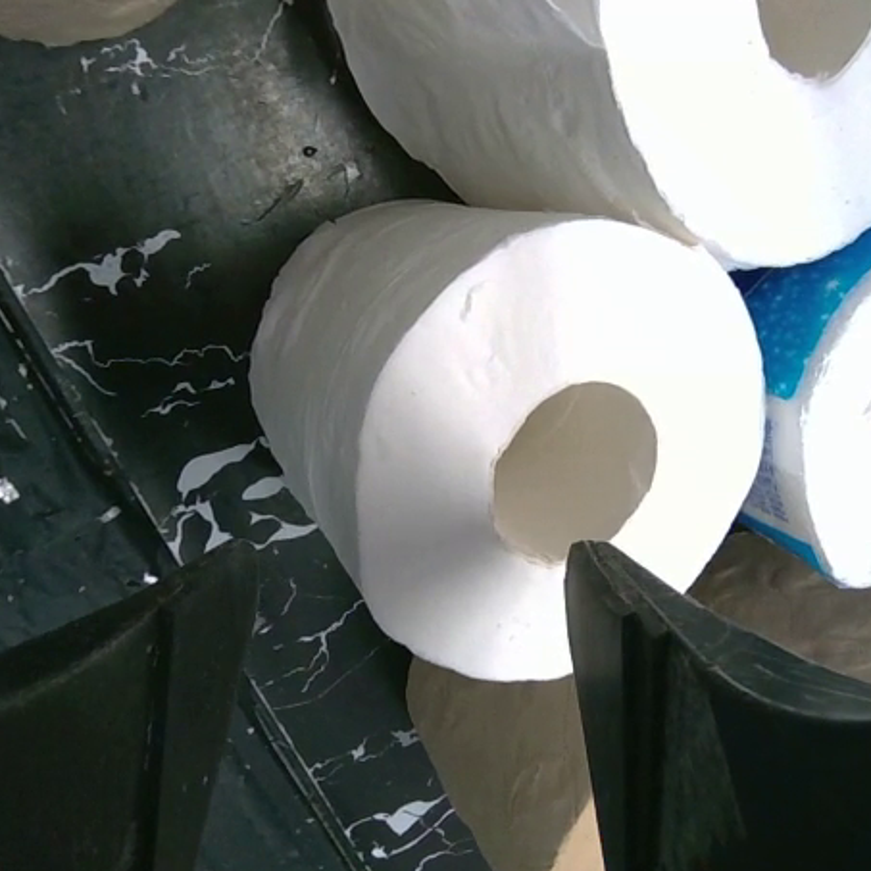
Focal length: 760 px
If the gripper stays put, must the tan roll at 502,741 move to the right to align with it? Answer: No
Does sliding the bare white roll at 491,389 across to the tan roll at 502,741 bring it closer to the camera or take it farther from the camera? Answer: Farther
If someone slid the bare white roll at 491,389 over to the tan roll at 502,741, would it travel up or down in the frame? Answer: Down
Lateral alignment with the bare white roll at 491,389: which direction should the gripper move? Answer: Right
